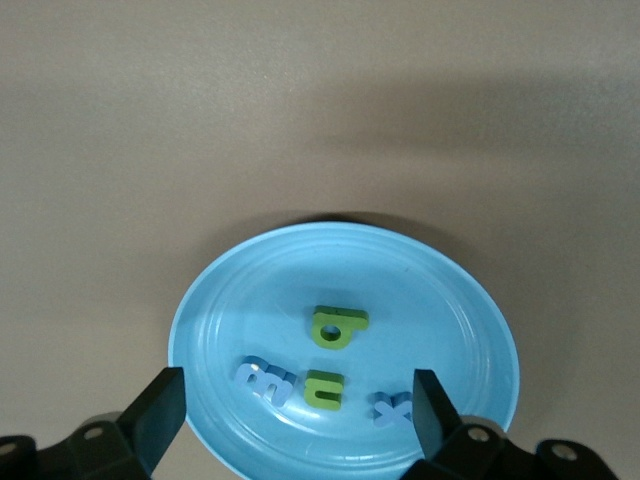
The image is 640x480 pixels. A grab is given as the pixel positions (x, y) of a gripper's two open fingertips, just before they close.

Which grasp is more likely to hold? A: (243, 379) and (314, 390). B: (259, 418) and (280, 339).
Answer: B

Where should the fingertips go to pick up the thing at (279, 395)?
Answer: [[243, 399], [288, 356]]

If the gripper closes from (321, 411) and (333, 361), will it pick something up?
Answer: Yes

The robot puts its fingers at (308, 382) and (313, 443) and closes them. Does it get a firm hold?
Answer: No

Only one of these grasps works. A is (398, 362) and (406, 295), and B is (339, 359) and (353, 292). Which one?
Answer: B

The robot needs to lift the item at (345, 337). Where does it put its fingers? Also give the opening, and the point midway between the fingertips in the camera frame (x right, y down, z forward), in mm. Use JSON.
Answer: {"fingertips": [[337, 358], [343, 292]], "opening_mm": 45, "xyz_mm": [10, 49, 231]}

